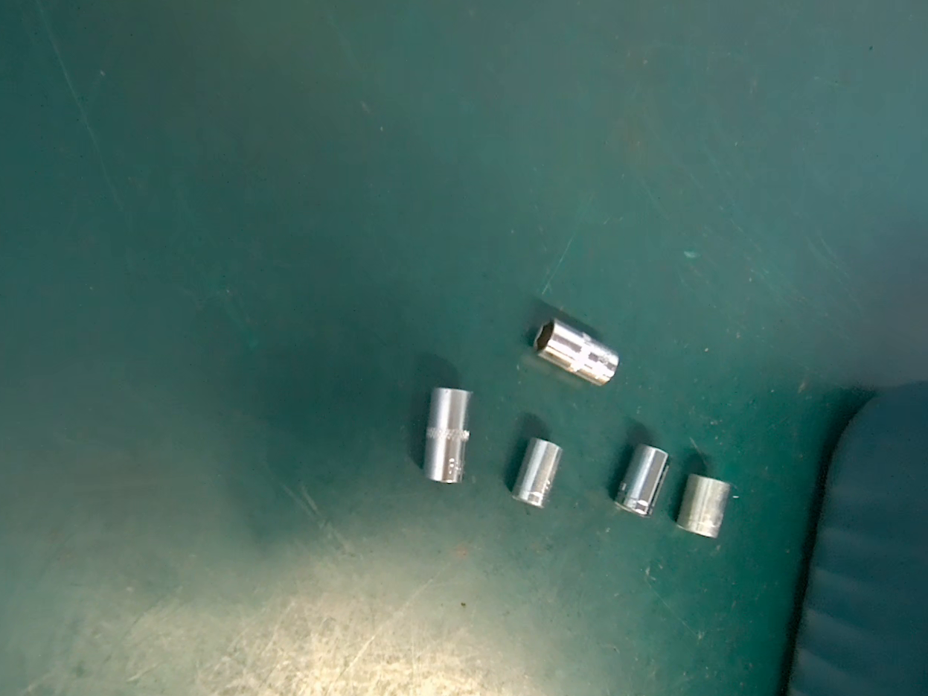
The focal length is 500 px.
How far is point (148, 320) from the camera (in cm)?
12.7
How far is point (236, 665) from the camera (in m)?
0.140
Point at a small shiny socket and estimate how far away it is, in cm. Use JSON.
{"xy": [544, 454], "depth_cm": 15.4}
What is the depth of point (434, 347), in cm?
14.9
